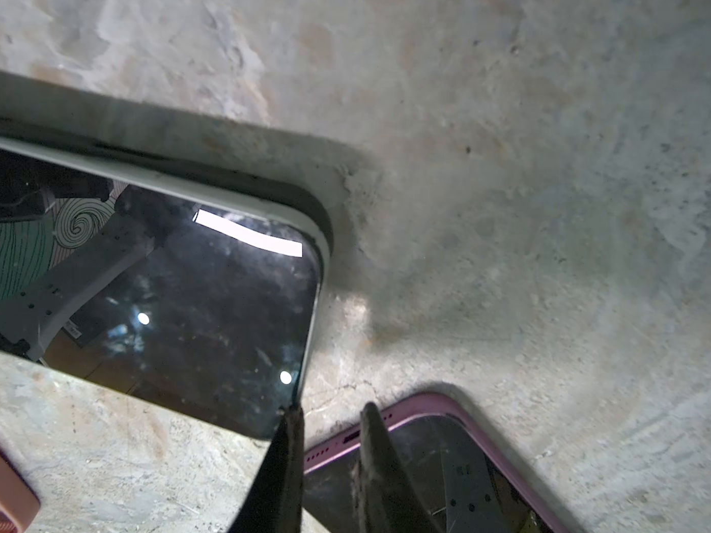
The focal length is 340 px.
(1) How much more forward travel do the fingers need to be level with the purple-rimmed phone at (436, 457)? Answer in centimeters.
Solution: 0.6 centimetres
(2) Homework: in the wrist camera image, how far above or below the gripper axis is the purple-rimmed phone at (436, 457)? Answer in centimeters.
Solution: down 2.6 centimetres
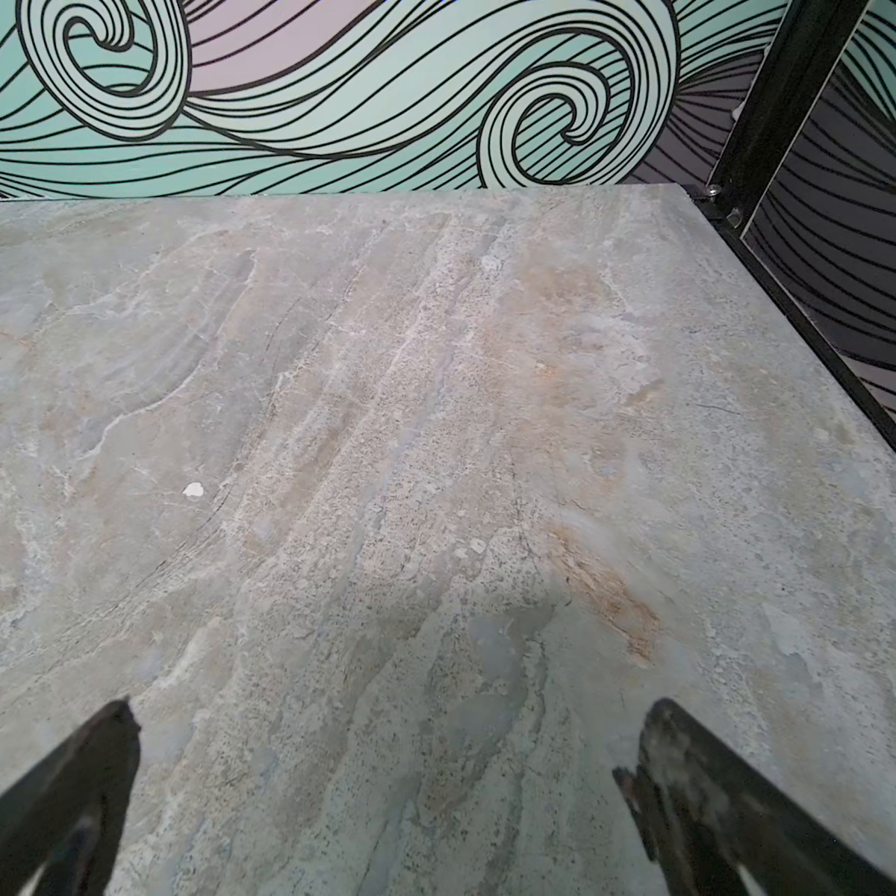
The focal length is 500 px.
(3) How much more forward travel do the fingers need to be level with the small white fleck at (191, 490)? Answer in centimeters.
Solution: 12.6 centimetres
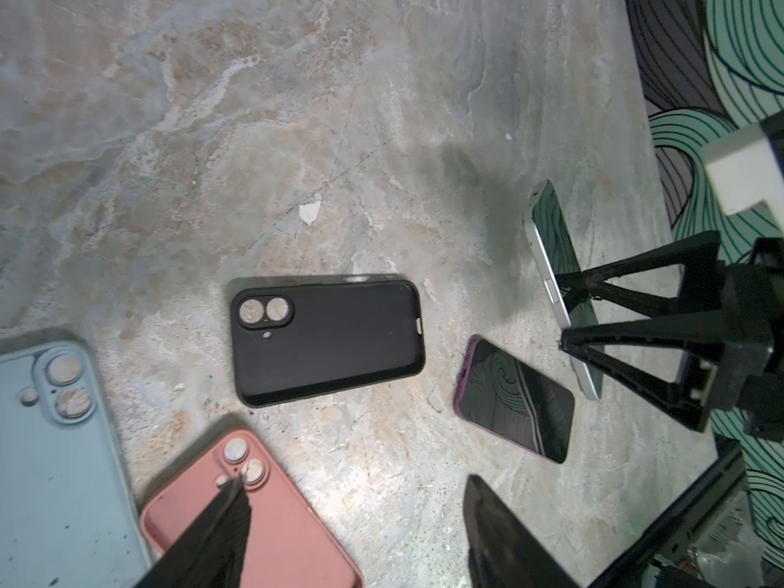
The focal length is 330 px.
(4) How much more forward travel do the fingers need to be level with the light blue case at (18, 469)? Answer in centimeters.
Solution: 5.6 centimetres
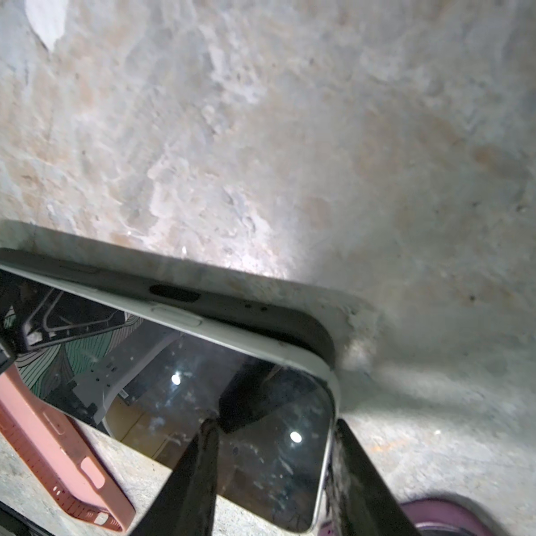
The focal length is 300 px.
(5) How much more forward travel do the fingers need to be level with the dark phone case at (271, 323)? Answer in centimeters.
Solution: 0.9 centimetres
